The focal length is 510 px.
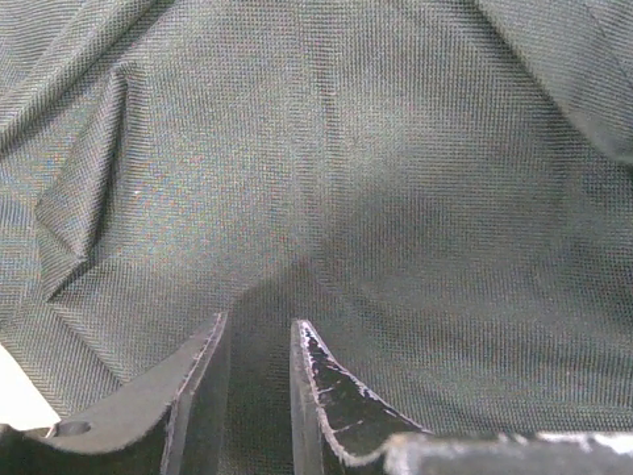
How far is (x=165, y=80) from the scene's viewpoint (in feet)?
0.499

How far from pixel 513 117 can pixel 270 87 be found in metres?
0.069

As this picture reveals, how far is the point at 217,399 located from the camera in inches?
4.95

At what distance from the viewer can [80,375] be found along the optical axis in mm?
160

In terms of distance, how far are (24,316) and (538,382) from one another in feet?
0.529

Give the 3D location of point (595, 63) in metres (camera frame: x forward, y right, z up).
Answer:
(0.137, 0.072, 0.045)

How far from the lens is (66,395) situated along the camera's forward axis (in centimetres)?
15.8

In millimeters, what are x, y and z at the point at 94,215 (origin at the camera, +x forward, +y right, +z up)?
(155, -69, 7)

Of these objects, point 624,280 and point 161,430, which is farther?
point 624,280

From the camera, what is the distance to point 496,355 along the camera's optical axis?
15.3 centimetres

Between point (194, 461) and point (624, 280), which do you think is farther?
point (624, 280)

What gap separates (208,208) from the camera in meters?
0.154

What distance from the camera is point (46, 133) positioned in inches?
6.22

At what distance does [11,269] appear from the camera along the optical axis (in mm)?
161

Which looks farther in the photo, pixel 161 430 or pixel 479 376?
pixel 479 376

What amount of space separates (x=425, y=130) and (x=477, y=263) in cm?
4.1

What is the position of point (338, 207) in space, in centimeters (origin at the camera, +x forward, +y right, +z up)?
(15.1, 0.6, 0.9)

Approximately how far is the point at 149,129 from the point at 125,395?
0.093 meters

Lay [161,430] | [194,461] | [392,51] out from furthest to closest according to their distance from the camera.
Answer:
[392,51]
[194,461]
[161,430]

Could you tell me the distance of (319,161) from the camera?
15.0 cm

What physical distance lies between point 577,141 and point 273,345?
0.105 m

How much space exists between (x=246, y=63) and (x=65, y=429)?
113 mm

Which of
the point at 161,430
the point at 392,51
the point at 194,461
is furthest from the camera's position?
the point at 392,51
